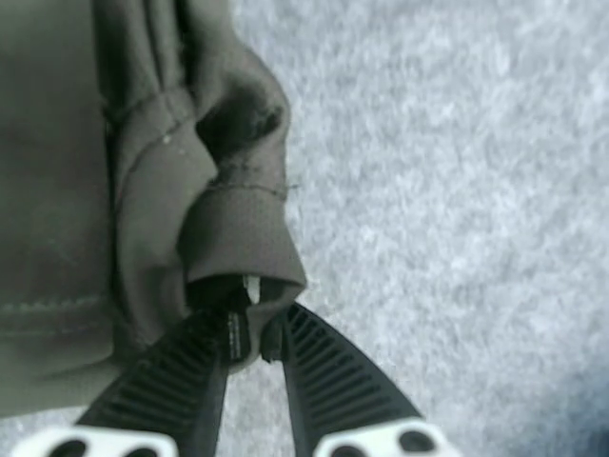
Q: Which is the more faraway one, the bunched hem located at [239, 248] or point [570, 401]?
A. point [570, 401]
B. the bunched hem located at [239, 248]
A: A.
Q: Is point [548, 384] further back in the scene than point [422, 444]?
A. No
B. Yes
A: B.
Q: Is point [427, 318] further away from the camera than point [162, 66]?
A. Yes
B. No
A: A.
Q: For this image, determine the depth of point [121, 359].
A. 0.174 m
B. 0.121 m
A: B.
Q: Please determine how far apart the bunched hem located at [239, 248] and point [422, 444] are.
A. 0.055 m
B. 0.096 m
A: A.
